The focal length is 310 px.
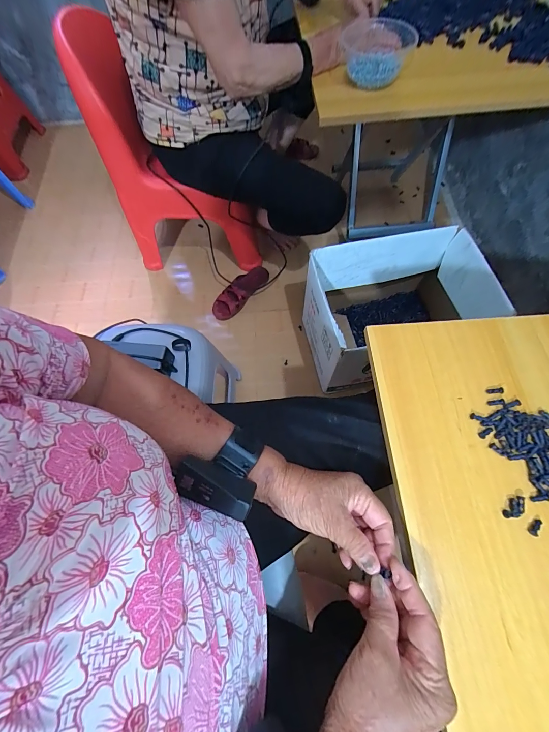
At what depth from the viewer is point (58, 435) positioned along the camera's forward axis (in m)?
0.175

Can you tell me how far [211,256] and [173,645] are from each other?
41.51 inches

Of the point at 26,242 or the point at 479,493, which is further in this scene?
the point at 26,242

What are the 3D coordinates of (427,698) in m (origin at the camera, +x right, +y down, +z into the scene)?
(0.105, 0.228, 0.211)

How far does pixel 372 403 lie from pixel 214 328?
2.348 feet

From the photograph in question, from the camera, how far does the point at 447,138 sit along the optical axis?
91.1cm

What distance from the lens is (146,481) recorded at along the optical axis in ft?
0.634

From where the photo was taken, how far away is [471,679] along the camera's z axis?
0.850 ft

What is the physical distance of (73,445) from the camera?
0.177 m

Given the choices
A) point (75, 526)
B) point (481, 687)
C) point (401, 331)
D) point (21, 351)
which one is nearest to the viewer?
point (75, 526)

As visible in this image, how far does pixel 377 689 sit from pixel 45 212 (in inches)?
60.32

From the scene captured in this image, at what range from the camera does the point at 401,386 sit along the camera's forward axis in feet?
1.180

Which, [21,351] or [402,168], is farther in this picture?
[402,168]

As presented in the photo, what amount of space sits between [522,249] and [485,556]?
0.916 meters

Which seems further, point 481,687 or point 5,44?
point 5,44

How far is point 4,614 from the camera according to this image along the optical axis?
12.4cm

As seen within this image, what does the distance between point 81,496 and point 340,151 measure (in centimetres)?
164.0

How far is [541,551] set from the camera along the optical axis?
0.953 feet

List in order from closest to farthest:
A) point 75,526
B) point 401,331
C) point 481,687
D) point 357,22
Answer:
point 75,526, point 481,687, point 401,331, point 357,22

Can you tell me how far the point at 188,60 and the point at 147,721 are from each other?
862mm

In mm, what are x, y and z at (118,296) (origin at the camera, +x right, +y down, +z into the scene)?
(-533, -236, 1049)

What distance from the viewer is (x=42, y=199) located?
1.190 m

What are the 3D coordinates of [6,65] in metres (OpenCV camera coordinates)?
(-0.956, -1.072, 1.099)
